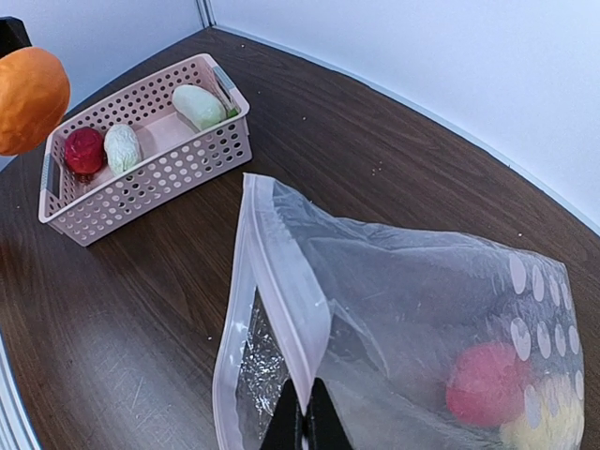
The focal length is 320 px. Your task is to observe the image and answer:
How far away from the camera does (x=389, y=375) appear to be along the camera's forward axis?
0.869 ft

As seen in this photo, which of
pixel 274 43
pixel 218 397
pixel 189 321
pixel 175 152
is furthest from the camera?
pixel 274 43

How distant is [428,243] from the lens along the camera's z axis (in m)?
0.33

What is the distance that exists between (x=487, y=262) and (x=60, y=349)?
20.36 inches

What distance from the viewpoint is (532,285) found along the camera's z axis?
294 mm

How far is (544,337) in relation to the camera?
0.26 metres

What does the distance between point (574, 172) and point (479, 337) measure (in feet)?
0.92

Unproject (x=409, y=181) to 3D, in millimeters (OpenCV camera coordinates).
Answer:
(131, -52, 382)

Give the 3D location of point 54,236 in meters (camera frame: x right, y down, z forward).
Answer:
(-0.380, 0.021, 0.380)

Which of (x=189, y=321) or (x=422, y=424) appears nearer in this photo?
(x=422, y=424)

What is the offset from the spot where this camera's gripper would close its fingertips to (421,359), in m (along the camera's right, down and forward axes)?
(0.109, 0.075, 0.178)

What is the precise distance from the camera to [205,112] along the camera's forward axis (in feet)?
1.34

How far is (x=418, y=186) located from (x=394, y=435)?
28.3 centimetres

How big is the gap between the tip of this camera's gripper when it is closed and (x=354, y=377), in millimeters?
200

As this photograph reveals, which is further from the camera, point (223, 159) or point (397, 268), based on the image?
point (223, 159)

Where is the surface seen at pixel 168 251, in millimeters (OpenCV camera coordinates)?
(-162, 34, 354)

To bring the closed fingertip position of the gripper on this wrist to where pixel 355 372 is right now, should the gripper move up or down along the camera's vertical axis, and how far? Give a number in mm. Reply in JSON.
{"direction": "down", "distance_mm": 83}

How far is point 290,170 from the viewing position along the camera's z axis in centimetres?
40.4

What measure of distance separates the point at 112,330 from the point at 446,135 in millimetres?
510

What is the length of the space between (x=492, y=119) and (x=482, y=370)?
34.1cm

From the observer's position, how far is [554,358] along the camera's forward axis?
246mm

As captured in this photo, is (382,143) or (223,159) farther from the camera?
(382,143)

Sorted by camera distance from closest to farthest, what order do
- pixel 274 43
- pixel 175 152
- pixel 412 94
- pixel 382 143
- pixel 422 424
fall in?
pixel 422 424
pixel 175 152
pixel 382 143
pixel 412 94
pixel 274 43

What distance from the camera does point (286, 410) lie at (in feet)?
0.24

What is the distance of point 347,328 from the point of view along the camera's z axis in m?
0.29

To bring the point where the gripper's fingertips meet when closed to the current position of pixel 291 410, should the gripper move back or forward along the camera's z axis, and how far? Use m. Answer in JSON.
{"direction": "back", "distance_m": 0.019}

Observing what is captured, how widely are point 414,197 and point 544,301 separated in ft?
0.66
